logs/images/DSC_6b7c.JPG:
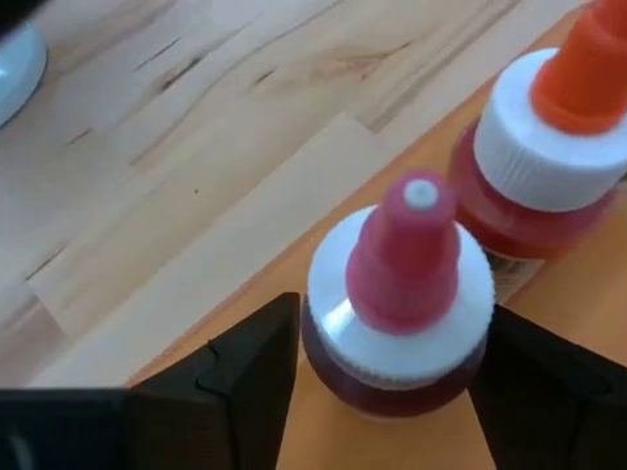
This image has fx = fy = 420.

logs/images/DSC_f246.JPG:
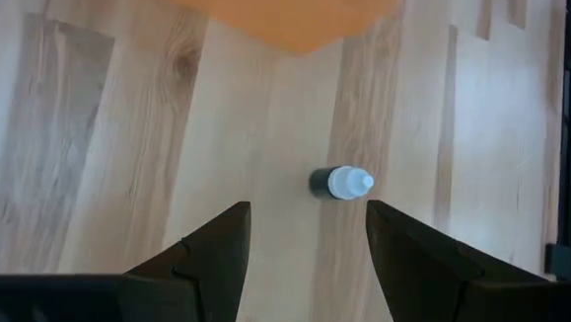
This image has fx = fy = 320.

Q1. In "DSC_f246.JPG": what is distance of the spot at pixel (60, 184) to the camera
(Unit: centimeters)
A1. Looking through the camera, the spot at pixel (60, 184) is about 15.0cm away.

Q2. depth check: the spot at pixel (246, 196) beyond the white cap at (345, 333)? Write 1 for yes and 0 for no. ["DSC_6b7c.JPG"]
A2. 1

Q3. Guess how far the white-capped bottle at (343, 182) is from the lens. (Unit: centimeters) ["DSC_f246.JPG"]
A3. The distance between the lens and the white-capped bottle at (343, 182) is 16.4cm.

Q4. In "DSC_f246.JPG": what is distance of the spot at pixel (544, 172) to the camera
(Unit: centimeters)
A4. Relative to the camera, the spot at pixel (544, 172) sits at a depth of 28.0cm.

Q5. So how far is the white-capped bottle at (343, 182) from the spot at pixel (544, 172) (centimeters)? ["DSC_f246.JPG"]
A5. Measured in 3D, the distance from the white-capped bottle at (343, 182) to the spot at pixel (544, 172) is 23.0cm.

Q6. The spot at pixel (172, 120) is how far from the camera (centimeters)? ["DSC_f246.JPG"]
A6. The camera sees the spot at pixel (172, 120) at a depth of 17.1cm.

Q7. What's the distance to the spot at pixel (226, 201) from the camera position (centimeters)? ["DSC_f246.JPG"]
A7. The distance from the camera to the spot at pixel (226, 201) is 17.9cm.

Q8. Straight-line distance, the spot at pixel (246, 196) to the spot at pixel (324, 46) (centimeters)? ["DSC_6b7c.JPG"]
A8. The Euclidean distance from the spot at pixel (246, 196) to the spot at pixel (324, 46) measures 9.3cm.

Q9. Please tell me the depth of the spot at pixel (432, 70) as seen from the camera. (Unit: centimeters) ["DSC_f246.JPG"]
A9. The camera depth at the spot at pixel (432, 70) is 24.2cm.

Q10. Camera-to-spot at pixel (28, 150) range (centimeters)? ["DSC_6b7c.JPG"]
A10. The camera depth at the spot at pixel (28, 150) is 21.0cm.

